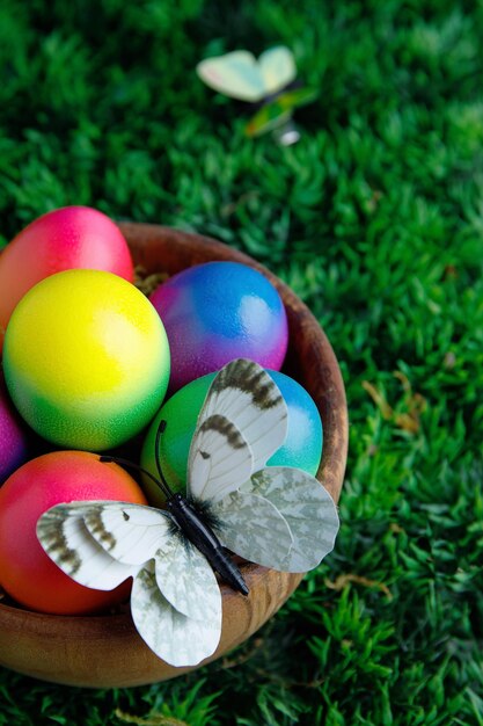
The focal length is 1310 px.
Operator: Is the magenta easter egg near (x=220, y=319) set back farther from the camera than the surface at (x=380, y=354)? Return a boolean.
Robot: false
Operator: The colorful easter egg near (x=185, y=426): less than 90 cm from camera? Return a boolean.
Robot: true
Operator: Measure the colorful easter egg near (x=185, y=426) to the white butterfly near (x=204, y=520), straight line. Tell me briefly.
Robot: Straight-line distance, the colorful easter egg near (x=185, y=426) to the white butterfly near (x=204, y=520): 29 mm.
